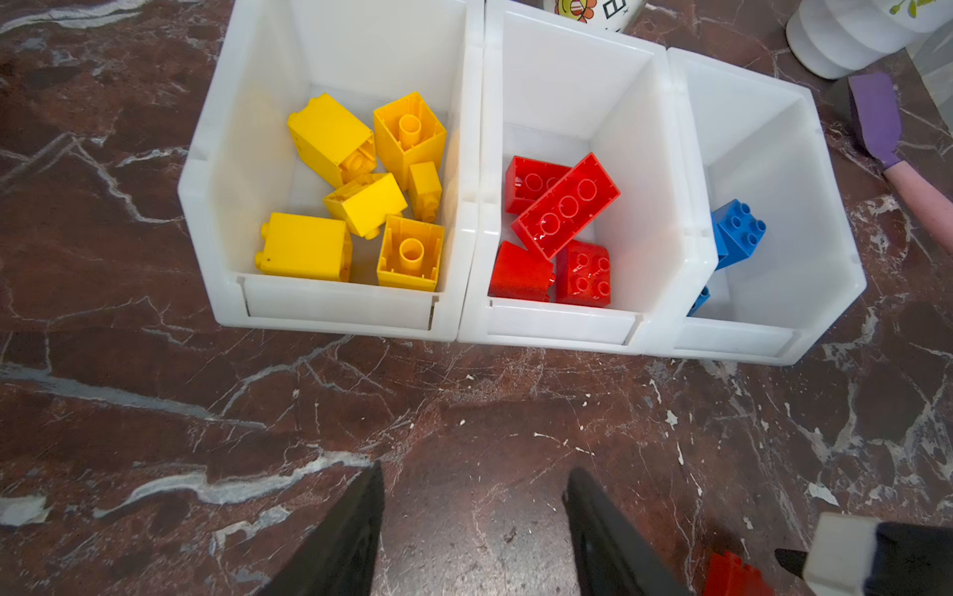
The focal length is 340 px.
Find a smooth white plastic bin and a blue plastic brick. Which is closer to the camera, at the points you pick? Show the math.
Smooth white plastic bin: at (365, 50), depth ≈ 21.4 cm
Blue plastic brick: at (742, 230), depth ≈ 24.3 cm
Depths: 21.4 < 24.3
Closer: smooth white plastic bin
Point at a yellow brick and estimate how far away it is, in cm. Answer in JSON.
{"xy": [309, 249], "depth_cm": 17.8}
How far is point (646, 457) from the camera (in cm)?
22.6
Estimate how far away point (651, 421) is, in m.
0.23
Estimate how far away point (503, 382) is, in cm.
21.8
